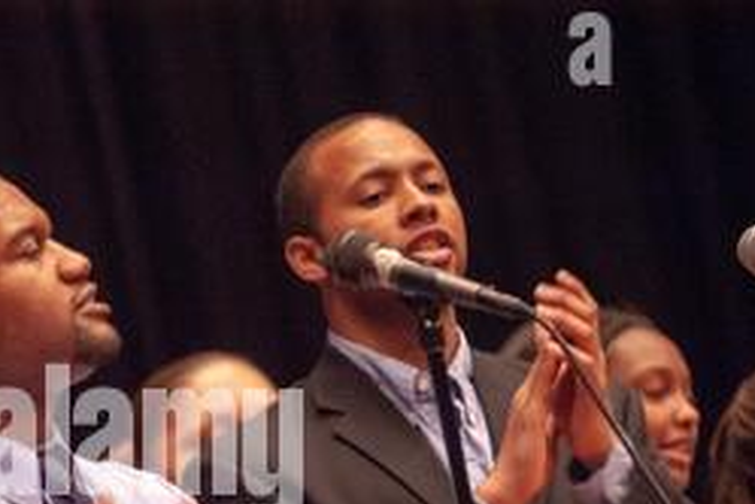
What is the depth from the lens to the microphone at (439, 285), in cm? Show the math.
Edge pixels: (328, 243), (533, 320)
Physical size across the line of sight ≈ 23.3 cm
Size in pixels = sqrt((533 - 328)^2 + (320 - 243)^2) = 219 px
Focal length ≈ 5180 px
Distance = focal length * physical size / size in pixels = 5180 * 23.3 / 219 = 551.1 cm
